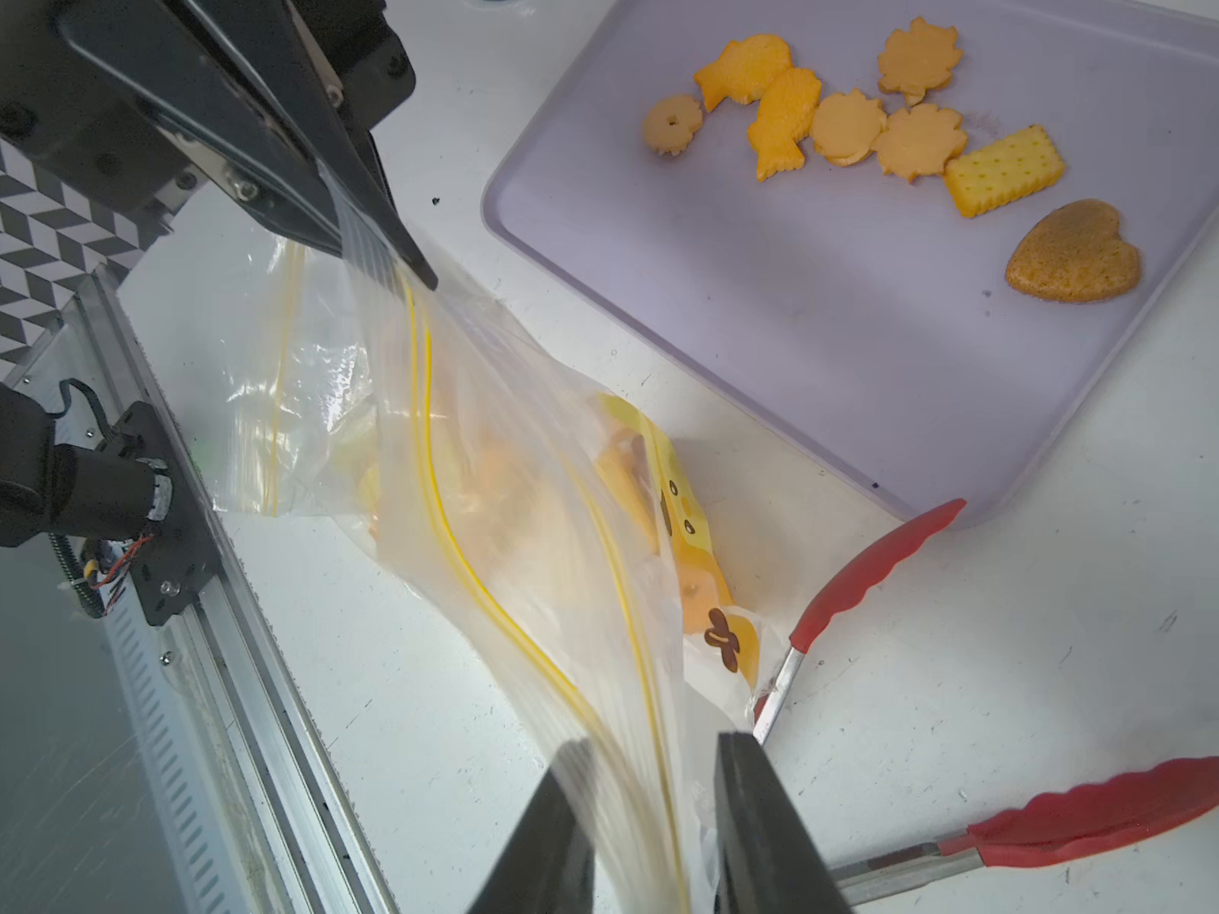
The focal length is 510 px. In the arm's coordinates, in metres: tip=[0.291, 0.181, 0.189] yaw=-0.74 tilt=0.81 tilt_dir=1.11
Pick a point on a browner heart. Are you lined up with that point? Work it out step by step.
Browner heart: at (1074, 252)
Going straight down, the gripper lands at: (636, 767)
Gap right in the picture ≈ 0.175 m
Gap up in the picture ≈ 0.186 m
Picture right, in the arm's axes = (cos(yaw), sin(yaw)) = (cos(-0.74), sin(-0.74)) = (0.738, -0.674)
Picture up, in the arm's axes = (-sin(yaw), cos(yaw)) = (0.674, 0.738)
Move = gap right × picture right + gap up × picture up = 0.175 × (0.738, -0.674) + 0.186 × (0.674, 0.738) = (0.255, 0.019) m
New position = tip + move = (0.291, 0.181) + (0.255, 0.019) = (0.546, 0.200) m
Length of the move = √(0.255² + 0.019²) = 0.256 m
Lined up (within 0.02 m)? 0.256 ≥ 0.02, so no
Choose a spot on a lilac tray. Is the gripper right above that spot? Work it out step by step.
Lilac tray: at (766, 332)
Going straight down, the gripper lands at: (636, 767)
Gap right in the picture ≈ 0.037 m
Gap up in the picture ≈ 0.179 m
Picture right, in the arm's axes = (cos(yaw), sin(yaw)) = (cos(-0.74), sin(-0.74)) = (0.738, -0.674)
Picture up, in the arm's axes = (-sin(yaw), cos(yaw)) = (0.674, 0.738)
Move = gap right × picture right + gap up × picture up = 0.037 × (0.738, -0.674) + 0.179 × (0.674, 0.738) = (0.148, 0.107) m
New position = tip + move = (0.291, 0.181) + (0.148, 0.107) = (0.439, 0.288) m
Length of the move = √(0.148² + 0.107²) = 0.183 m
Lined up (within 0.02 m)? 0.183 ≥ 0.02, so no
